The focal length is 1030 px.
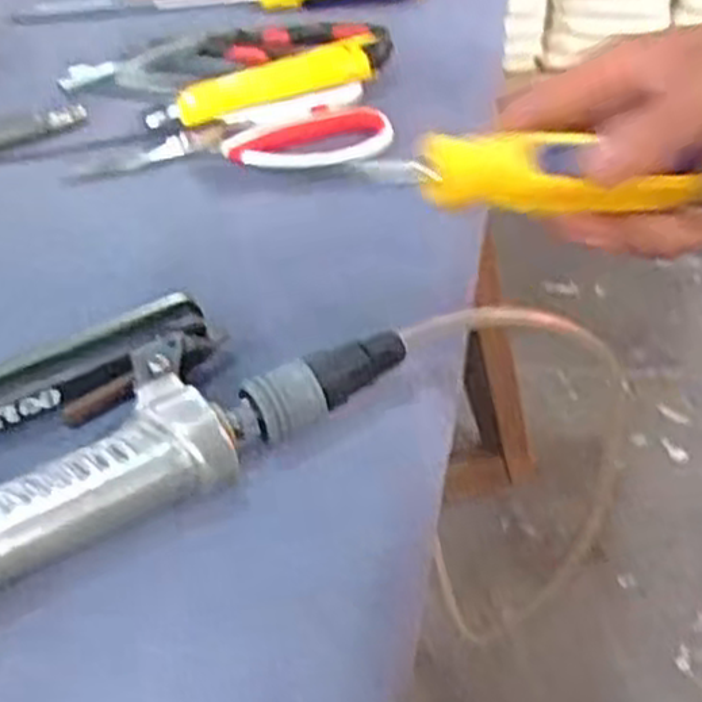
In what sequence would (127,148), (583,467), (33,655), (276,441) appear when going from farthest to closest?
(583,467), (127,148), (276,441), (33,655)

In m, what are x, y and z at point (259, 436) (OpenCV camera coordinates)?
(-0.037, 0.034, 0.413)

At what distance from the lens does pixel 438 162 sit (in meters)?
0.357

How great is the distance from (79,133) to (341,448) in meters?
0.299

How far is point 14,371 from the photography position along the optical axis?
0.428 metres

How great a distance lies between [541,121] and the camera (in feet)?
1.235

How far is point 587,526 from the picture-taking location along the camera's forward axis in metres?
1.287

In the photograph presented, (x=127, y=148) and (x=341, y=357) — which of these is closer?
(x=341, y=357)

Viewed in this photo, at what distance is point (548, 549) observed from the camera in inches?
50.39

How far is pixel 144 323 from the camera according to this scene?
0.444 m

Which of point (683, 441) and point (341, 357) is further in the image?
point (683, 441)

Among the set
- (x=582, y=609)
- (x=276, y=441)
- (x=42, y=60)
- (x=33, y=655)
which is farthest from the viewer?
(x=582, y=609)

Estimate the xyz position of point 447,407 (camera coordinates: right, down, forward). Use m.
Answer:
(0.043, 0.025, 0.458)

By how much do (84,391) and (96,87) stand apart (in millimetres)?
297

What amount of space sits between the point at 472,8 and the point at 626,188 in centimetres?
40.9

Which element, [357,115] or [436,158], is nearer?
[436,158]

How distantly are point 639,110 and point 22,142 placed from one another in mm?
397

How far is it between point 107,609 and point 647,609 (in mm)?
971

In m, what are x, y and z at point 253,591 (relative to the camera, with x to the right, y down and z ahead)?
(-0.035, 0.087, 0.372)

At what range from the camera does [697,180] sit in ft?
1.245

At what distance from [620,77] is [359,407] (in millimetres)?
165

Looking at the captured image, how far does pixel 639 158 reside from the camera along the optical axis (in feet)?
1.201

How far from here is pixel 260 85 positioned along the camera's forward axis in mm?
607
